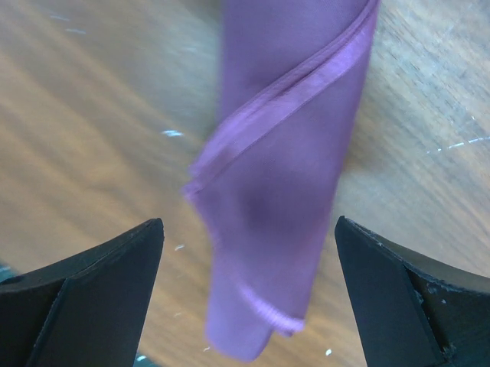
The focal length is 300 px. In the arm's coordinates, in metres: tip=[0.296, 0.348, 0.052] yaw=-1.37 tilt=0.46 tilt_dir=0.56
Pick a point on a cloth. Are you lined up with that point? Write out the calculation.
Cloth: at (266, 172)
Where the gripper would land: (254, 205)
Offset right in the picture ≈ 0.006 m
Offset up in the picture ≈ 0.019 m
Picture right, in the arm's axes = (cos(yaw), sin(yaw)) = (cos(-1.37), sin(-1.37)) = (0.199, -0.980)
Picture up, in the arm's axes = (-sin(yaw), cos(yaw)) = (0.980, 0.199)
Move = offset right * picture right + offset up * picture up = 0.006 * (0.199, -0.980) + 0.019 * (0.980, 0.199) = (0.020, -0.002) m
New position = tip + move = (0.296, 0.348) + (0.020, -0.002) = (0.316, 0.346) m
Distance to move = sqrt(0.020^2 + (-0.002)^2) = 0.02010 m
Lined up (within 0.02 m)? 0.02010 >= 0.02, so no
